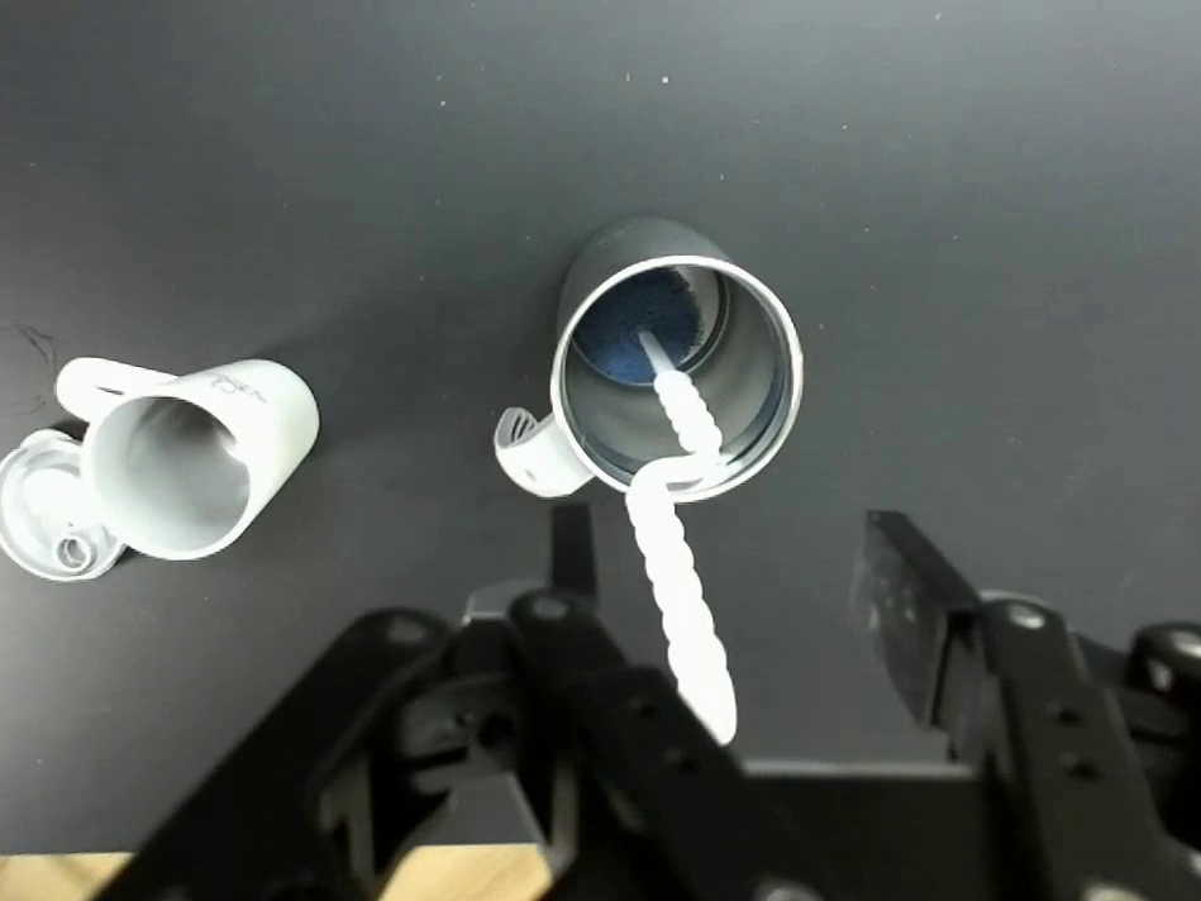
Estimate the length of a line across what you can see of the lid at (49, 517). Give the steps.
Physical size ≈ 8.7 cm
Opposite edges: (18, 448), (77, 580)
Apparent size = √((77 − 18)² + (580 − 448)²) = 145 px
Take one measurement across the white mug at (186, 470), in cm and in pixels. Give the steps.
Physical size ≈ 8.9 cm
Opposite edges: (186, 558), (187, 375)
Apparent size = √((187 − 186)² + (558 − 375)²) = 183 px
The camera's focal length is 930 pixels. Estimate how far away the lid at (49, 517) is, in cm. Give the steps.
Depth = focal length × physical size / apparent size = 930 × 8.7 / 145 = 55.8 cm
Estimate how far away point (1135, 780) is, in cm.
8.7
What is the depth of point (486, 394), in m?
0.551
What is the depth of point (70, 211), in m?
0.529
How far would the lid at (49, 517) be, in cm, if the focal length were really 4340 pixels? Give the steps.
Depth = focal length × physical size / apparent size = 4340 × 8.7 / 145 = 260.4 cm
